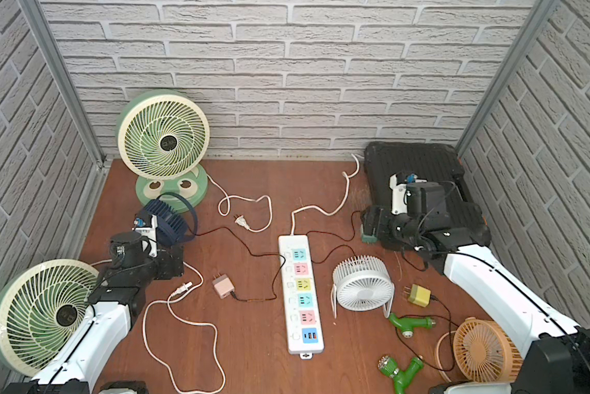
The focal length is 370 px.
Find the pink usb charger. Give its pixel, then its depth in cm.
(223, 284), 92.7 cm
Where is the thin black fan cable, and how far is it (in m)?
(212, 231), 1.020 m
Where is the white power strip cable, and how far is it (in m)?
(351, 176), 1.182 m
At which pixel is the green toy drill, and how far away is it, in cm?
(384, 367), 80.1 cm
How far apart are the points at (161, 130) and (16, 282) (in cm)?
44.2
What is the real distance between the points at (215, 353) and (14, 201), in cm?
57.0
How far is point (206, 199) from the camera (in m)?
1.12
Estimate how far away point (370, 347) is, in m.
0.86
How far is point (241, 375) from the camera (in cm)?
81.9
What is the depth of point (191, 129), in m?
0.95
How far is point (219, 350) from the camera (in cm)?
85.2
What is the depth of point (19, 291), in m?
0.72
